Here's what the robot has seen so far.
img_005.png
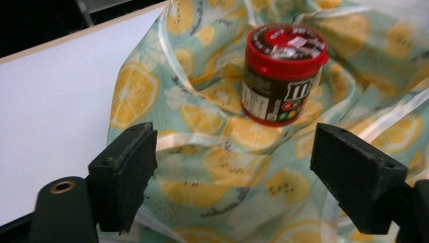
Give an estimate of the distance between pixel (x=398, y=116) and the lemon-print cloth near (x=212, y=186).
12.1 cm
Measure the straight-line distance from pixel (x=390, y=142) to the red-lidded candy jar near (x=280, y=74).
8.2 cm
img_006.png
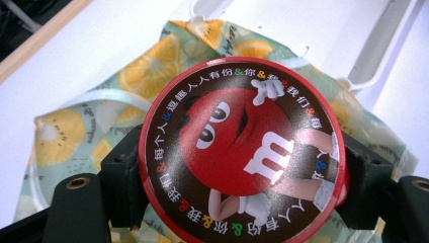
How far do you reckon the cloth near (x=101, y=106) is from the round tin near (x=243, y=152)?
13.5 cm
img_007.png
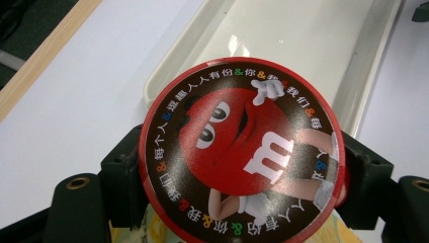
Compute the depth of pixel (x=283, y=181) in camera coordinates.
6.7 cm
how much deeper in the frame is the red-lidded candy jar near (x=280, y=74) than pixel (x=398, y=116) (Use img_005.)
3.5 cm
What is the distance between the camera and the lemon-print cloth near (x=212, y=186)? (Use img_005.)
11.1 cm
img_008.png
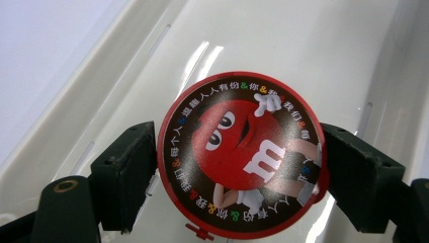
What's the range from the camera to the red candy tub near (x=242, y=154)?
7.2 cm
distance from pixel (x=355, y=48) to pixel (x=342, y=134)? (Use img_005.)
17.4 cm
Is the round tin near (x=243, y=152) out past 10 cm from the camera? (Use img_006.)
no
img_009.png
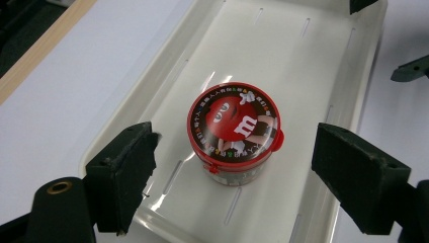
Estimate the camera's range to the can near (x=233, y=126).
14.9 cm
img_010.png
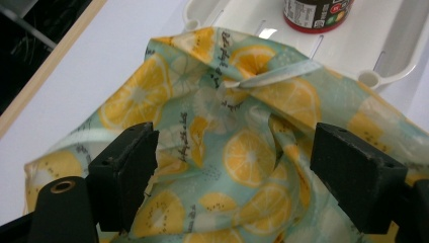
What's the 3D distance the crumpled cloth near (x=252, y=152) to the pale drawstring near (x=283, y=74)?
8.0 cm
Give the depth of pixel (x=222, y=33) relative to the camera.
15.0 cm
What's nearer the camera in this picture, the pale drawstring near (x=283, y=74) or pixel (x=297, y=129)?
the pale drawstring near (x=283, y=74)
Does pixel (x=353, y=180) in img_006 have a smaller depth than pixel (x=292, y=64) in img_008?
yes
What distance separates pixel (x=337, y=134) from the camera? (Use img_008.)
8.0 cm
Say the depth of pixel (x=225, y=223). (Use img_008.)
6.7 cm
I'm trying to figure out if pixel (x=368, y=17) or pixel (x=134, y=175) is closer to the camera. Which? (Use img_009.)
pixel (x=134, y=175)
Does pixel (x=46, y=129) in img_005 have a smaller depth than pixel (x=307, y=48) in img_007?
yes
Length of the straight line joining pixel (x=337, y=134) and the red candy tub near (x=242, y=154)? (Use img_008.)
3.7 cm
